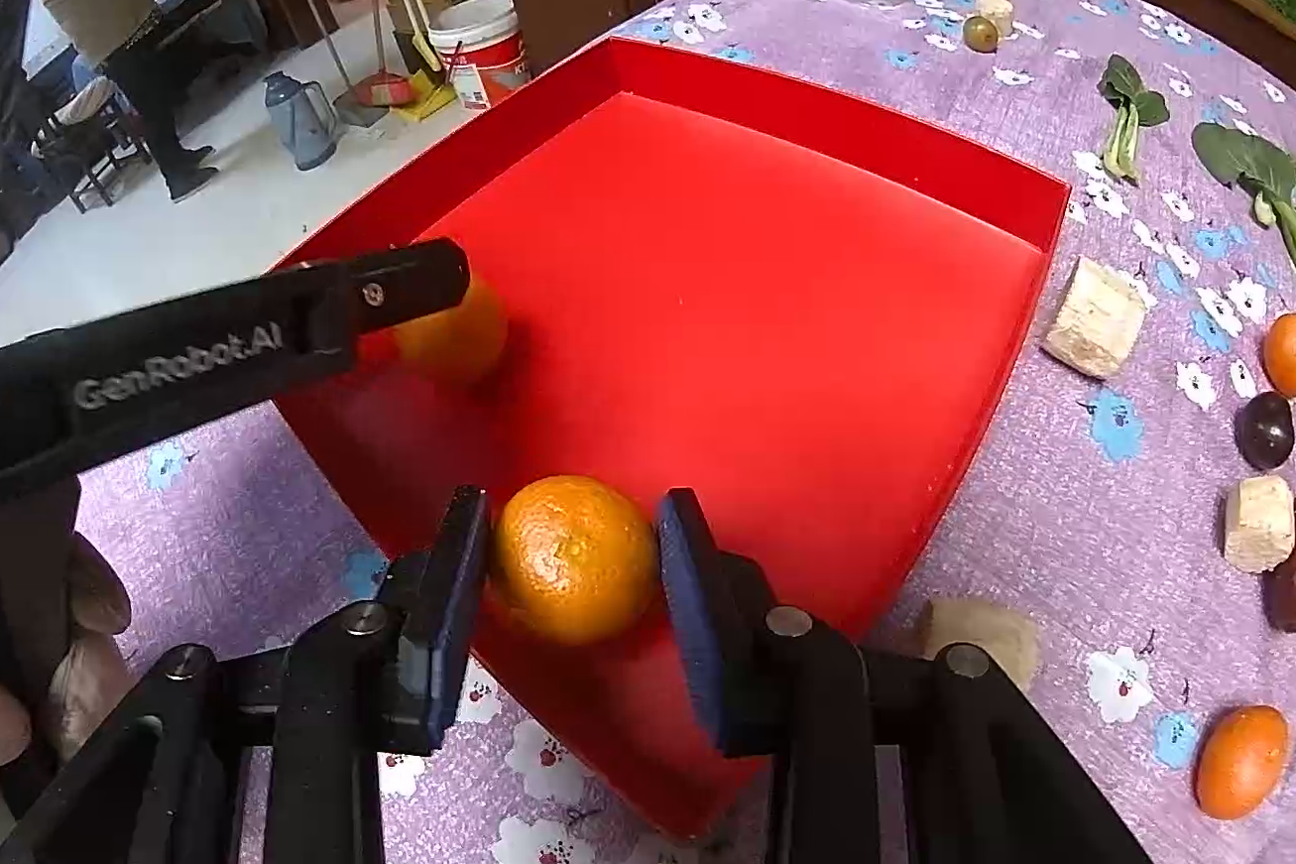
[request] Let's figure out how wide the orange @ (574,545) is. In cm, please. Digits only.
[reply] 3.3
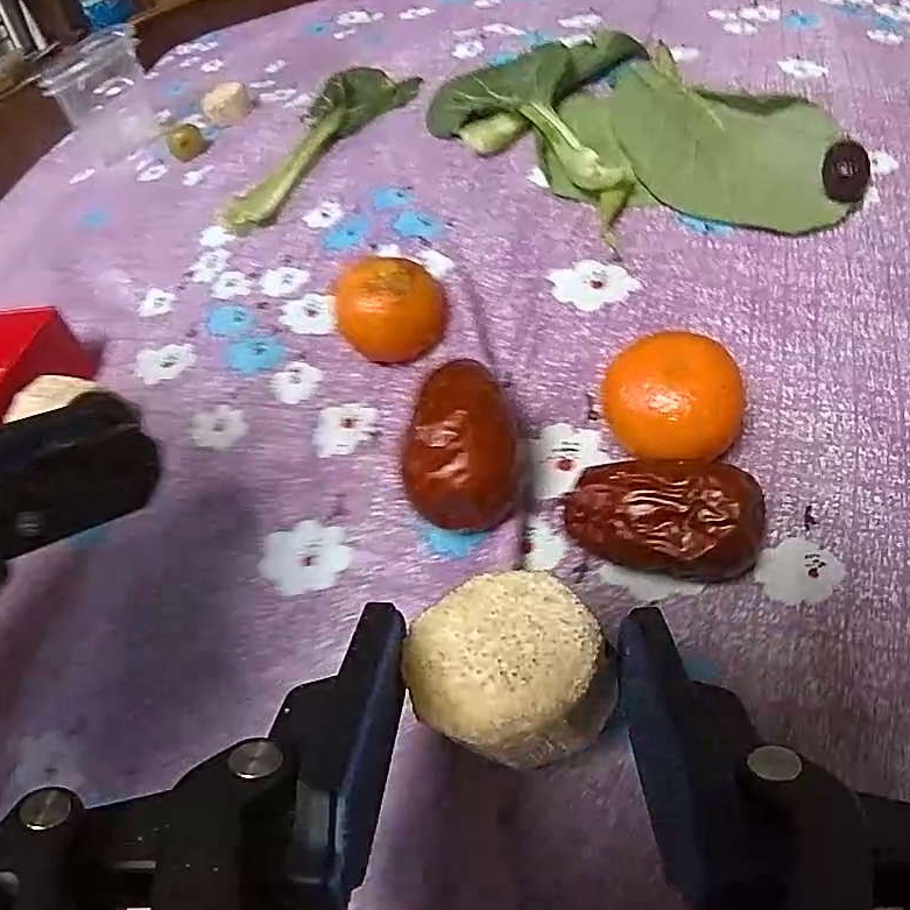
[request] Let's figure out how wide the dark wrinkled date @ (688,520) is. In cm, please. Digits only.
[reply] 2.3
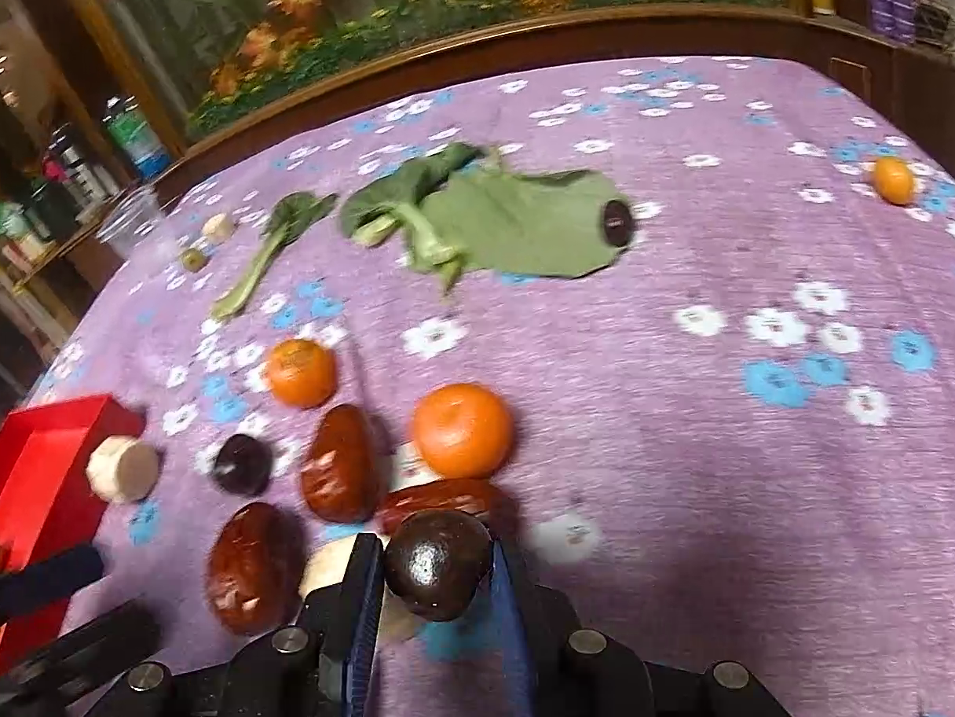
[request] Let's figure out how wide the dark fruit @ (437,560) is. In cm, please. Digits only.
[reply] 2.4
